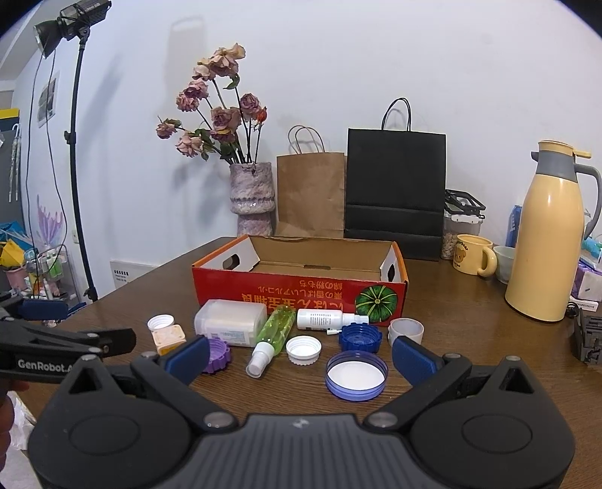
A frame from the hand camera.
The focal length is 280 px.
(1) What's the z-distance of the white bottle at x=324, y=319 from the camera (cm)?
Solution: approximately 37.1 cm
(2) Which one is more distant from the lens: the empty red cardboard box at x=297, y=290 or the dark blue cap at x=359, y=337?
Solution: the empty red cardboard box
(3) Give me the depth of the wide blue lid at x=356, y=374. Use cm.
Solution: approximately 29.2 cm
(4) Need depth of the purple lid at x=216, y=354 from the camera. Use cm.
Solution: approximately 30.8 cm
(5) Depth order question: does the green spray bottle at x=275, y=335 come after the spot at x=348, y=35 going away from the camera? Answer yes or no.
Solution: no
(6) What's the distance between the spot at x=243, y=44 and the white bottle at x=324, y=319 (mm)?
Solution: approximately 923 mm
